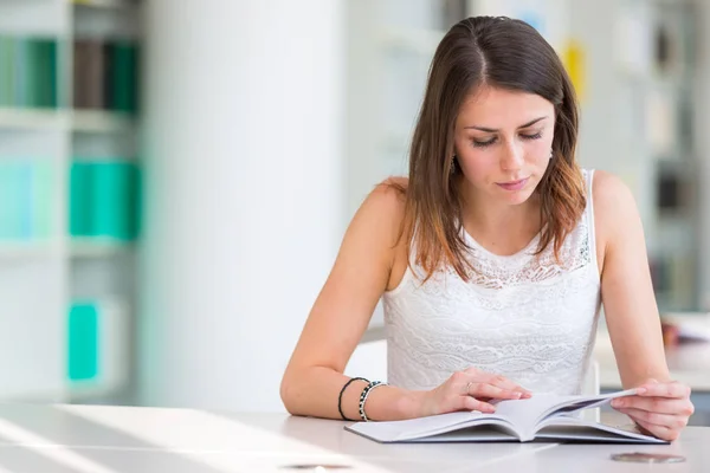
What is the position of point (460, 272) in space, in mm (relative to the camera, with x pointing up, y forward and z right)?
(-63, 2096, 186)

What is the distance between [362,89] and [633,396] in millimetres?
3526

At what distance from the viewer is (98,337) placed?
416 cm

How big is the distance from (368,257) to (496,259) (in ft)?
0.76

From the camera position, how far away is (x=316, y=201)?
417cm

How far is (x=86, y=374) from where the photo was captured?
162 inches

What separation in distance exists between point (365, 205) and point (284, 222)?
201cm

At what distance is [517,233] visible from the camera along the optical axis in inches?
84.2

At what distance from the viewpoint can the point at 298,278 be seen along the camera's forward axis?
163 inches

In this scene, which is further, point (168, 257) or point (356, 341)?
point (168, 257)

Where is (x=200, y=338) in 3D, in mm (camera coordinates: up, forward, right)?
(-351, 4090, -529)

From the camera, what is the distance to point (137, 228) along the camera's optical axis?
426 centimetres

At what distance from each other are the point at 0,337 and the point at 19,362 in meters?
0.10

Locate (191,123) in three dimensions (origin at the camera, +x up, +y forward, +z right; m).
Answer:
(0.39, 4.07, -0.56)

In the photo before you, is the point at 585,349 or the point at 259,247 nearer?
the point at 585,349

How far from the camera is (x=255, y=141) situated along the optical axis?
4.04 metres

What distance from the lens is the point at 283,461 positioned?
1.45m

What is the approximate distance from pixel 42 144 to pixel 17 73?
0.79 ft

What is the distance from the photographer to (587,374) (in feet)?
7.09

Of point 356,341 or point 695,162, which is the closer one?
point 356,341

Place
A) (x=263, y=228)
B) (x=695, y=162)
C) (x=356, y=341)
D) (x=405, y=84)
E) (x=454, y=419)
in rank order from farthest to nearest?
(x=695, y=162), (x=405, y=84), (x=263, y=228), (x=356, y=341), (x=454, y=419)

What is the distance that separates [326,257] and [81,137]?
3.21 ft

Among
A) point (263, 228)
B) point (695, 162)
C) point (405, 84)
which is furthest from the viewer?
point (695, 162)
